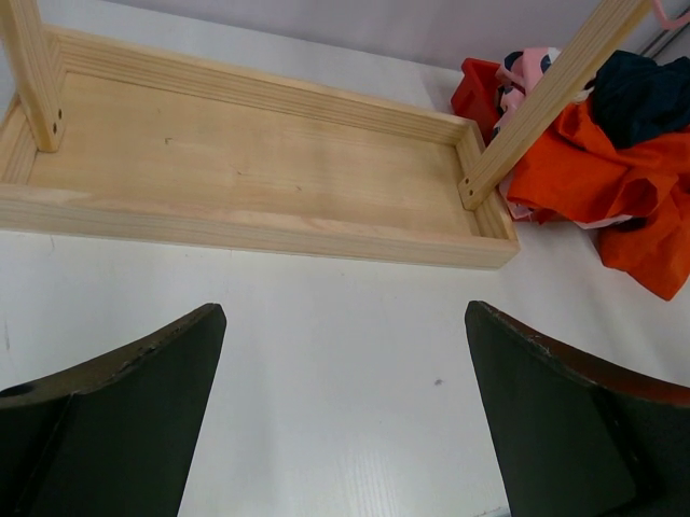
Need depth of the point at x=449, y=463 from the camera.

42.1cm

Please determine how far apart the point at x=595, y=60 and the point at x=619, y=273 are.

38.5cm

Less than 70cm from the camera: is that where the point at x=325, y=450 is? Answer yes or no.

yes

